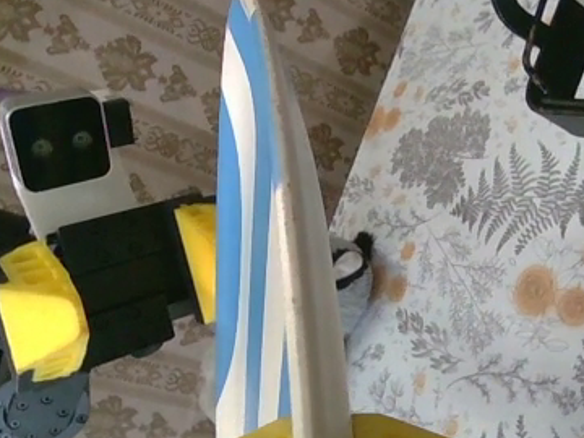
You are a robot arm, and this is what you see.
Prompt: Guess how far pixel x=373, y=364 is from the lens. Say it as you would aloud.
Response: six hundred twenty-five millimetres

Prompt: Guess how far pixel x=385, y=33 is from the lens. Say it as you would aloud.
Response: eight hundred seventy millimetres

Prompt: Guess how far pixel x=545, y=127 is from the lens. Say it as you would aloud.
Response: five hundred sixteen millimetres

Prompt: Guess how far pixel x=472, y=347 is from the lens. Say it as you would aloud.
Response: five hundred thirteen millimetres

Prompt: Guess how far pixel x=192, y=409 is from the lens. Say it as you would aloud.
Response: eight hundred fifty-six millimetres

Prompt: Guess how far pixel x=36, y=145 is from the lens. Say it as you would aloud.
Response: two hundred eighty-nine millimetres

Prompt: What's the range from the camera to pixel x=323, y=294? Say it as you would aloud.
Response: seventy-three millimetres

